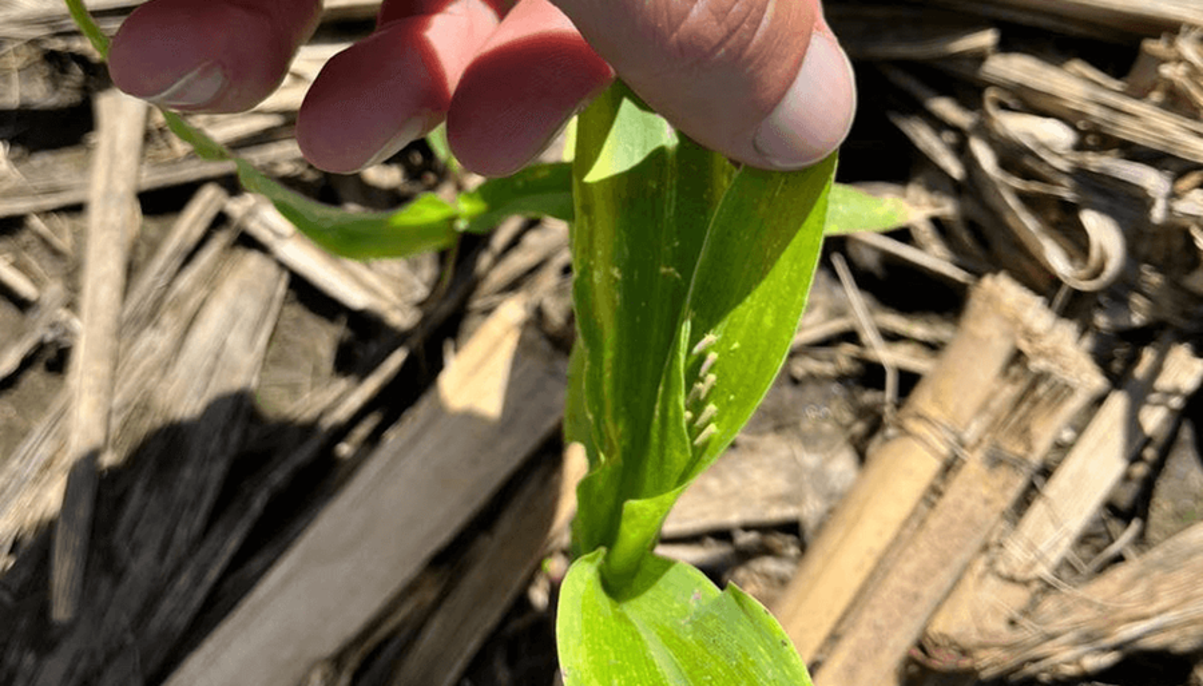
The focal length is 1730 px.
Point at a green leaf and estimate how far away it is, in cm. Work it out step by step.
Location: (632, 281)
Endpoints: (604, 542), (644, 108)
Apparent size = sqrt((644 - 604)^2 + (542 - 108)^2) = 436 px
Actual size ≈ 5.6 cm
Depth = focal length * actual size / apparent size = 1730 * 5.6 / 436 = 22.2 cm
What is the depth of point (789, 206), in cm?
21.0
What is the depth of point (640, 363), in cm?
22.2
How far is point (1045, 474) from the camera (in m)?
0.27
